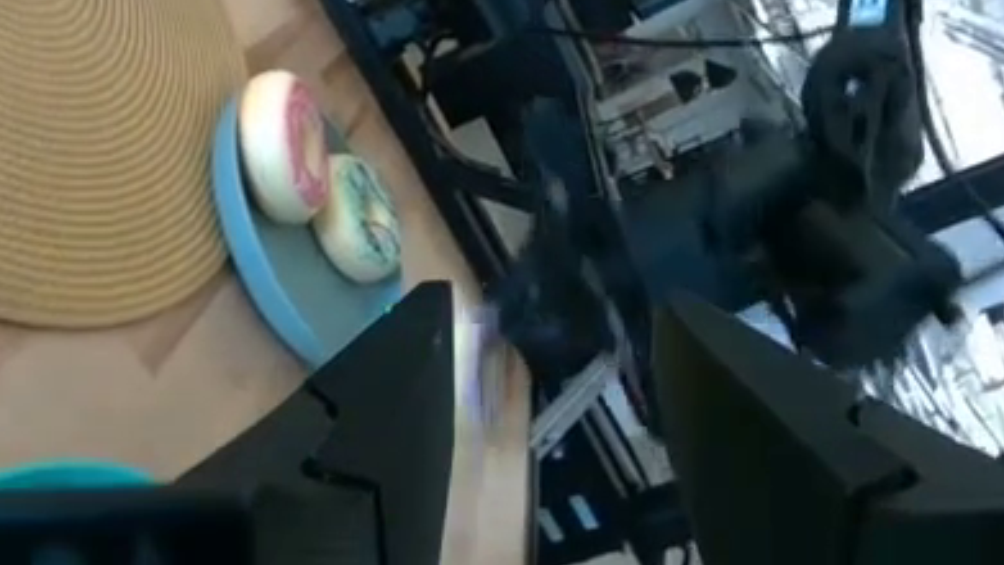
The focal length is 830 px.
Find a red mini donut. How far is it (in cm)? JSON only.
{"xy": [281, 116], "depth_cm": 39.5}
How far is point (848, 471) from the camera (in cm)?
6.4
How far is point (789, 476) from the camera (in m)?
0.07
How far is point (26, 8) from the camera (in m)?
0.33
